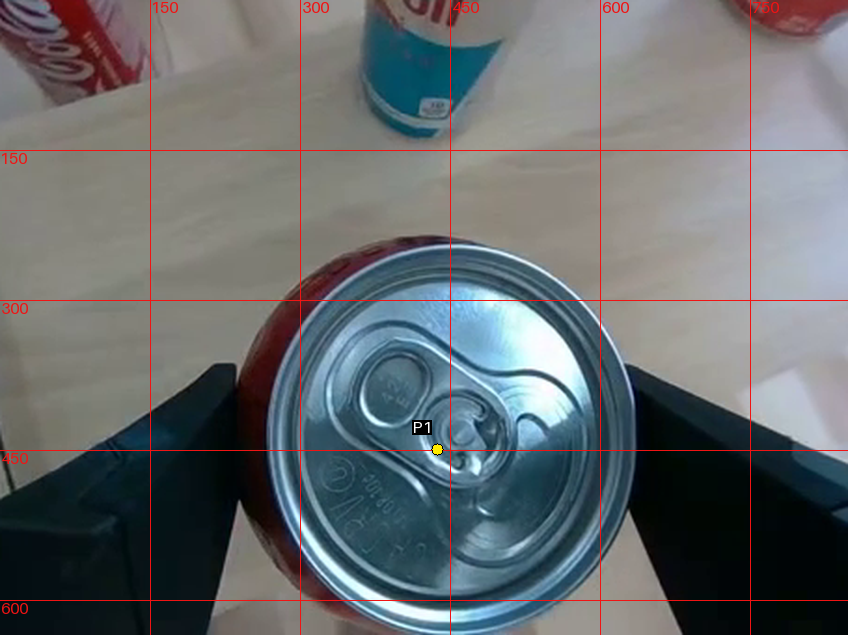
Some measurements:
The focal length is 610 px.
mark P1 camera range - 8.8 cm
